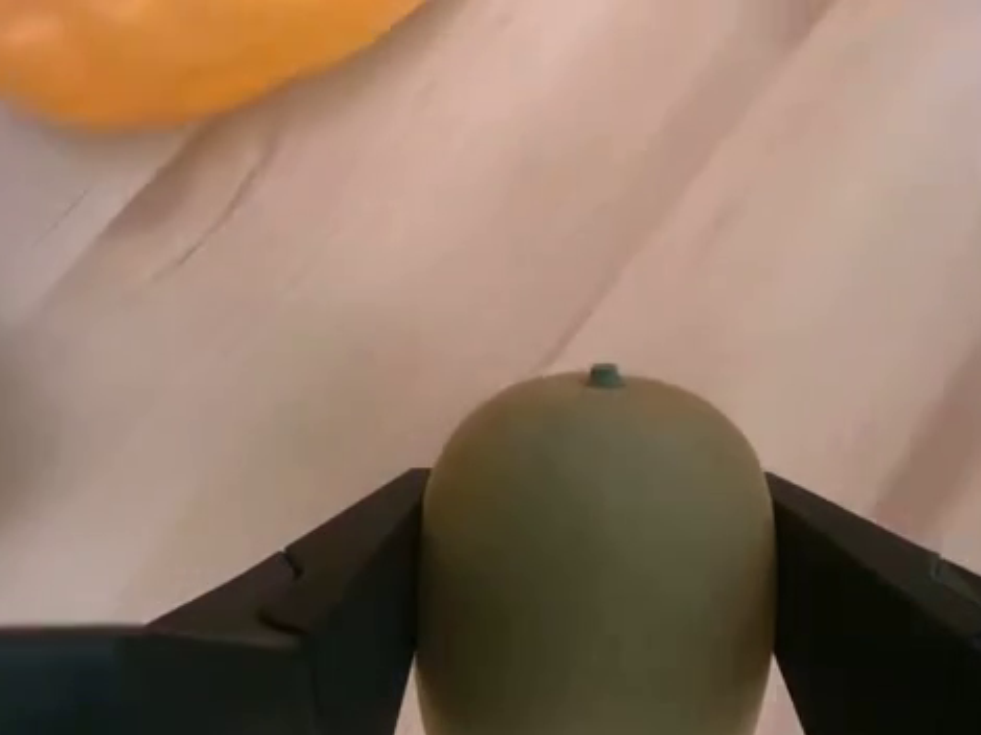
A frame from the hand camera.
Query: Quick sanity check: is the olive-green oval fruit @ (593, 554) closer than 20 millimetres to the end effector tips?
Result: no
